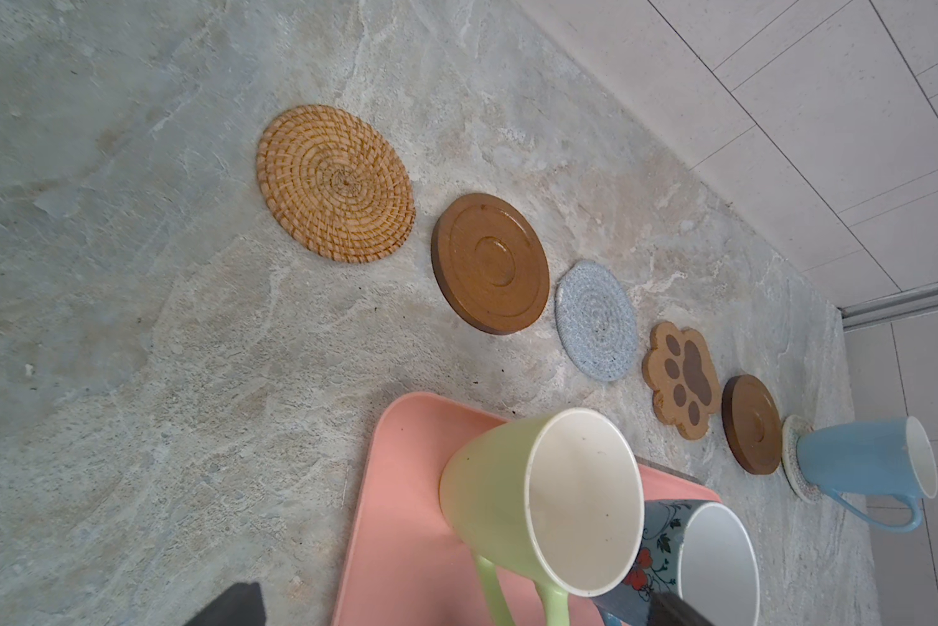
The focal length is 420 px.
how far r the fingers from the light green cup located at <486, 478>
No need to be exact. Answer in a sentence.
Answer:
It's 130 mm.
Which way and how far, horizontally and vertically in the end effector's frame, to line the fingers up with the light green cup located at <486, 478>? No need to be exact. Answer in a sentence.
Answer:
It's 17 mm to the right and 64 mm down in the gripper's frame.
